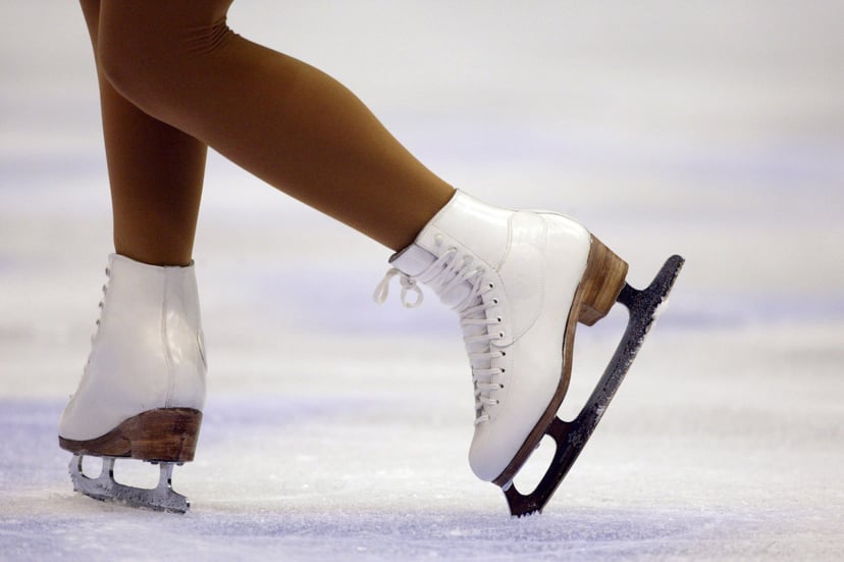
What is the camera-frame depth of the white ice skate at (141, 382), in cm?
832.5
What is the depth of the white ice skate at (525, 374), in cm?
826.9
